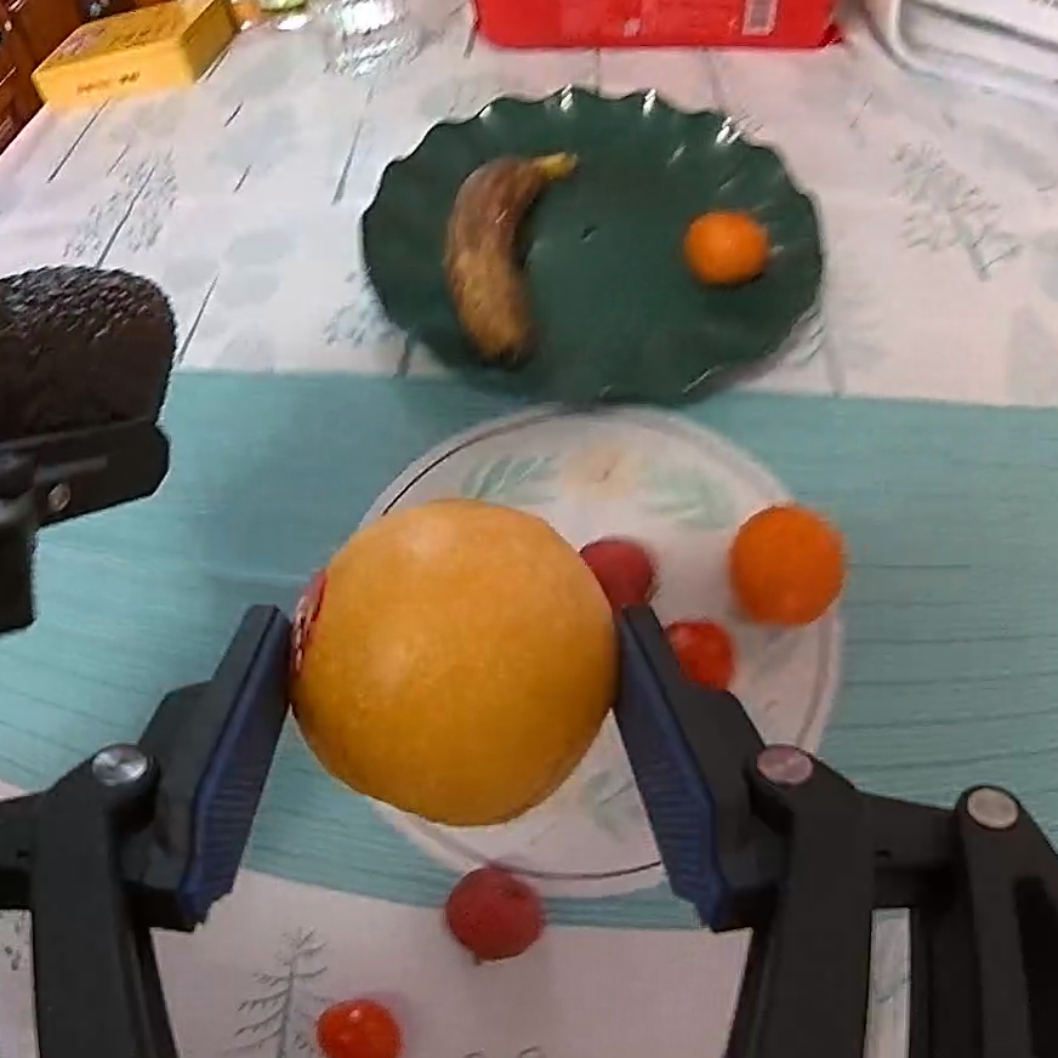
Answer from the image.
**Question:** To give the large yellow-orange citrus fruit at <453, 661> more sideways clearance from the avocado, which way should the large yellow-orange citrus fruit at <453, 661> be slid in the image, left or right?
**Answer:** Right

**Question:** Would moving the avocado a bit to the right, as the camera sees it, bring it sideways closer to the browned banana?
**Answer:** Yes

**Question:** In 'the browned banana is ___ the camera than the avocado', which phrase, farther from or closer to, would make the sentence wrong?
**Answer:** Closer to

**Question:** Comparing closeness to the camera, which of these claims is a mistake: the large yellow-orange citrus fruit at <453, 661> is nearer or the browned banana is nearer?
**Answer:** The browned banana is nearer

